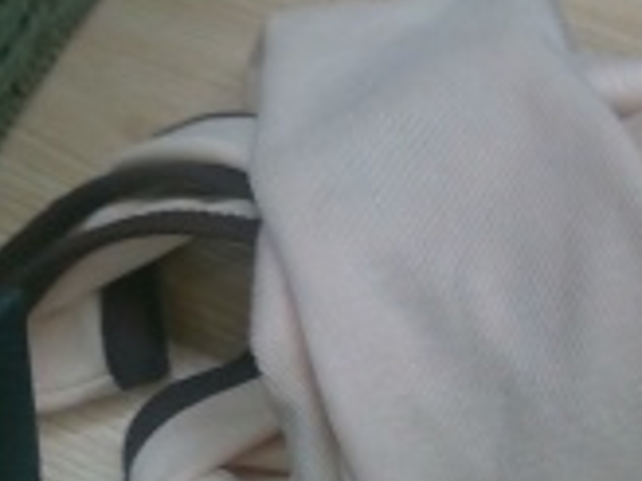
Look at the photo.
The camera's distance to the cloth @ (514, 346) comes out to 10.1 cm.
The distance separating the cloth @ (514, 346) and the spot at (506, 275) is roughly 0.9 cm.
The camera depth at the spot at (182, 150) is 15.3 cm.
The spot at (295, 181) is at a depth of 11.7 cm.
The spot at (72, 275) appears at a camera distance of 15.6 cm.
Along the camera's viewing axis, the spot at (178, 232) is 15.0 cm out.
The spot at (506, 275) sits 10.4 cm from the camera.
